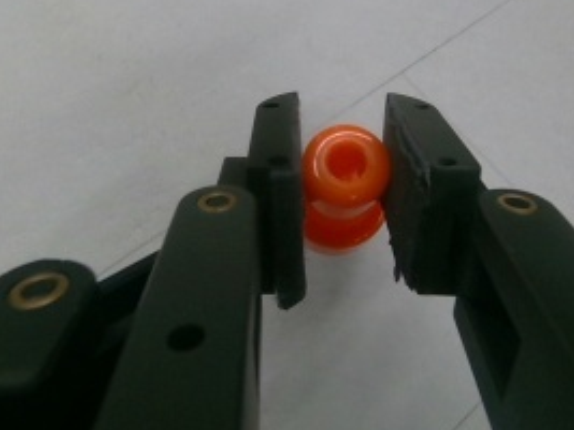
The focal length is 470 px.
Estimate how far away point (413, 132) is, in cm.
9.5
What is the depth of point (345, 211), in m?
0.107
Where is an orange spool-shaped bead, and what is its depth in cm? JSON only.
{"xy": [345, 155], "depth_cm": 10.7}
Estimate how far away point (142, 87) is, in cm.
15.2
